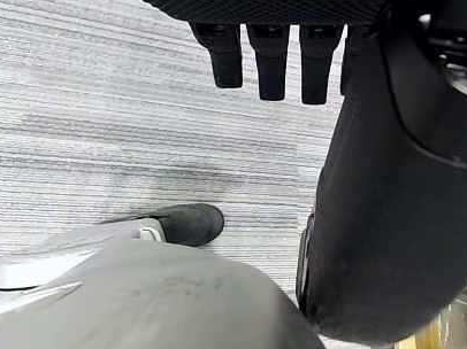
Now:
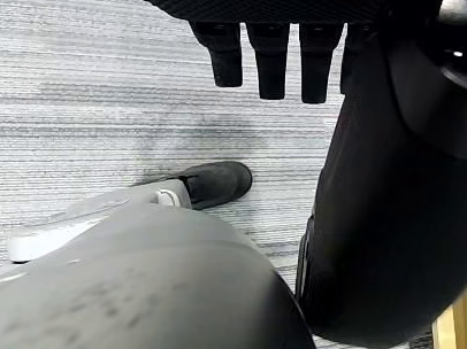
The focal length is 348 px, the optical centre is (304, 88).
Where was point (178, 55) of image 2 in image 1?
[164, 98]
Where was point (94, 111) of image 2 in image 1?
[73, 146]
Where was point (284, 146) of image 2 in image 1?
[258, 192]
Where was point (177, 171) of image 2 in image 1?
[148, 211]
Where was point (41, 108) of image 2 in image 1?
[20, 138]
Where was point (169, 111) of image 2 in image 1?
[148, 150]
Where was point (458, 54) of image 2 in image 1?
on the gripper
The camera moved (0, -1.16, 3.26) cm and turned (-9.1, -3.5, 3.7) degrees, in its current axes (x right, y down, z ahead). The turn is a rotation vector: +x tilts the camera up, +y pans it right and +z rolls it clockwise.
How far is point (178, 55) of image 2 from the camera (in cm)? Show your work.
Same point in image 1: (164, 98)
Lens distortion: small
With the camera's turn undone = (164, 98) rotated by (9.1, 3.5, -3.7) degrees = (187, 51)
Parallax in x = 187 - 178 = 9 px, too small to triangulate
Depth: about 52.1 cm
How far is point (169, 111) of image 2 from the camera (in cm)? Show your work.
Same point in image 1: (148, 150)
Lens distortion: small
With the camera's turn undone = (148, 150) rotated by (9.1, 3.5, -3.7) degrees = (178, 102)
Parallax in x = 178 - 169 = 9 px, too small to triangulate
Depth: about 50.9 cm
